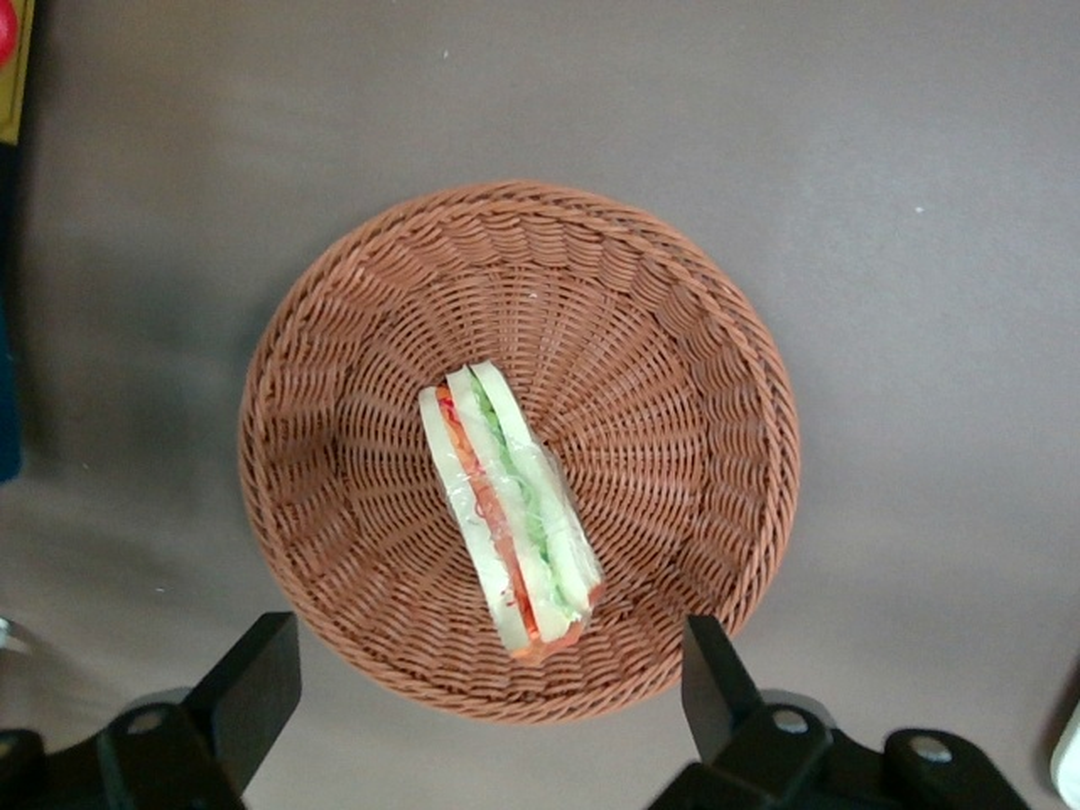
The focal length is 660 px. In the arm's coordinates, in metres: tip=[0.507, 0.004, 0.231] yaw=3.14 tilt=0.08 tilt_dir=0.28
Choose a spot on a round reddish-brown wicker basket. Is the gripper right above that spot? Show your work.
Round reddish-brown wicker basket: pixel (338, 338)
Spot straight below the gripper: (543, 459)
Gap right in the picture ≈ -0.115 m
Gap up in the picture ≈ 0.056 m
Picture right, in the arm's axes = (cos(yaw), sin(yaw)) = (cos(3.14), sin(3.14)) = (-1.000, 0.002)
Picture up, in the arm's axes = (-sin(yaw), cos(yaw)) = (-0.002, -1.000)
Move = gap right · picture right + gap up · picture up = -0.115 · (-1.000, 0.002) + 0.056 · (-0.002, -1.000) = (0.115, -0.056) m
Target = tip + move = (0.507, 0.004) + (0.115, -0.056) = (0.622, -0.052) m
Distance to move = √(0.115² + (-0.056)²) = 0.128 m
Lined up (within 0.02 m)? 0.128 ≥ 0.02, so no
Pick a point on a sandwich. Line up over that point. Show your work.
Sandwich: pixel (508, 515)
Spot straight below the gripper: (543, 459)
Gap right in the picture ≈ -0.014 m
Gap up in the picture ≈ -0.020 m
Picture right, in the arm's axes = (cos(yaw), sin(yaw)) = (cos(3.14), sin(3.14)) = (-1.000, 0.002)
Picture up, in the arm's axes = (-sin(yaw), cos(yaw)) = (-0.002, -1.000)
Move = gap right · picture right + gap up · picture up = -0.014 · (-1.000, 0.002) + (-0.020) · (-0.002, -1.000) = (0.014, 0.020) m
Target = tip + move = (0.507, 0.004) + (0.014, 0.020) = (0.521, 0.024) m
Distance to move = √(0.014² + 0.020²) = 0.024 m
Lined up to begin with (within 0.02 m)? 0.024 ≥ 0.02, so no
